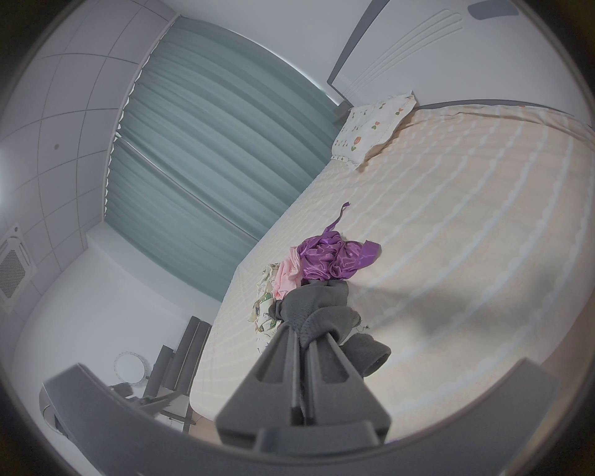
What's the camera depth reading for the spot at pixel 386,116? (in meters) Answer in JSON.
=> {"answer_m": 0.55}
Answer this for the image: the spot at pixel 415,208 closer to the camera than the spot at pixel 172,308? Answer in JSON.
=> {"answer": true}
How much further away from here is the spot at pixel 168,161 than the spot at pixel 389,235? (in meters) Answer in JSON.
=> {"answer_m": 1.10}
